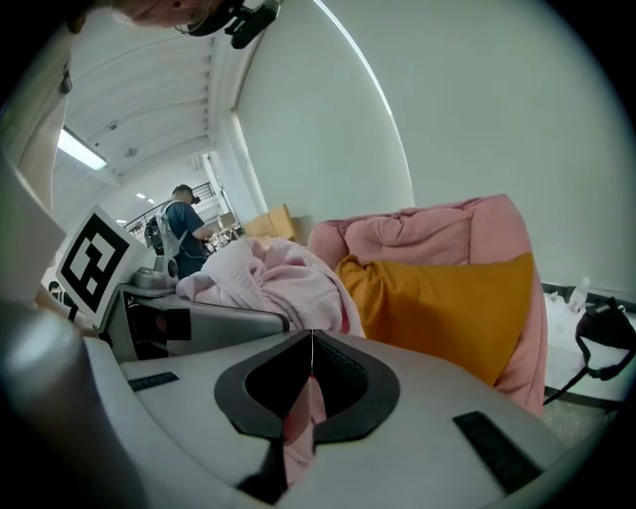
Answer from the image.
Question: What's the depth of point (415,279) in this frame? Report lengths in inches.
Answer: roughly 10.2 in

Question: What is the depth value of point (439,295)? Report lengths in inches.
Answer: roughly 8.6 in

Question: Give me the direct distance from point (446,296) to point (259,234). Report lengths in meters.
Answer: roughly 2.060 m

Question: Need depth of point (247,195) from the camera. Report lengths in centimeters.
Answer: roughly 186.7 cm

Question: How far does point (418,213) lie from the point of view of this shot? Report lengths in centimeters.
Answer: roughly 37.3 cm

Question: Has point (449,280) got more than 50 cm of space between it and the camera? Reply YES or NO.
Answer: NO

